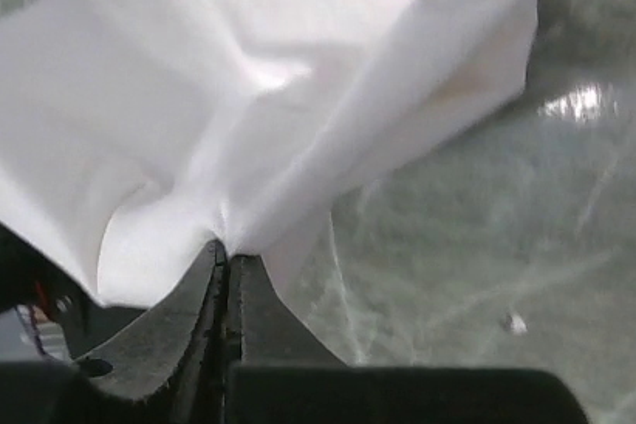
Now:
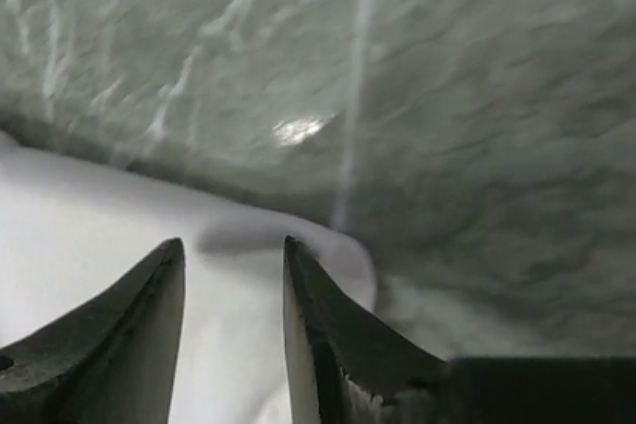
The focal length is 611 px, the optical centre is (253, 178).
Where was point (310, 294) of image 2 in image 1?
on the gripper
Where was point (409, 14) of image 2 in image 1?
out of view
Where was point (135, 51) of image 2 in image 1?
out of view
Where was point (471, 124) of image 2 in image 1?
out of view
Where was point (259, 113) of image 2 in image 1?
out of view
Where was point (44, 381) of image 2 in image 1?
on the gripper
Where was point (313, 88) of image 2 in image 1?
out of view
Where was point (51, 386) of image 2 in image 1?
on the gripper
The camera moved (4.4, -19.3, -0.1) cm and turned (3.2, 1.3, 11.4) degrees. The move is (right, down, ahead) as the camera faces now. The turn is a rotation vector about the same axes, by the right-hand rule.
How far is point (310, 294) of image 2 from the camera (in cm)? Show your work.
Same point in image 1: it moves with the camera, so can't triangulate
Depth ~ 10.5 cm
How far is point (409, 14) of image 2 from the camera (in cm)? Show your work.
Same point in image 1: out of view, so can't triangulate
Depth ~ 11.7 cm
